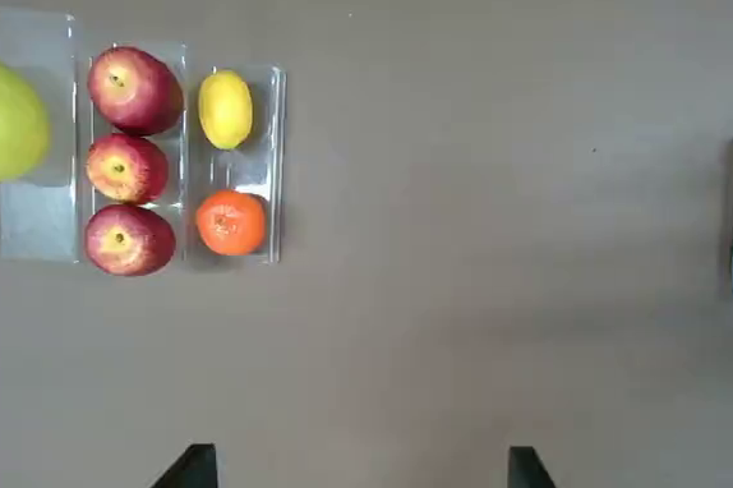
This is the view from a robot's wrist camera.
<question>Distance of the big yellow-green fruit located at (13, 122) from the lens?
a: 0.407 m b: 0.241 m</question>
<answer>a</answer>
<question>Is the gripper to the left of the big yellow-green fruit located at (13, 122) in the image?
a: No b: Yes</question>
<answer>a</answer>
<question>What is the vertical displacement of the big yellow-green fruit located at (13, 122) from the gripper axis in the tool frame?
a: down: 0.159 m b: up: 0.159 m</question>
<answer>b</answer>
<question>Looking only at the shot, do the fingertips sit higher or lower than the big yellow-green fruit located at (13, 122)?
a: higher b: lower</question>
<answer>b</answer>
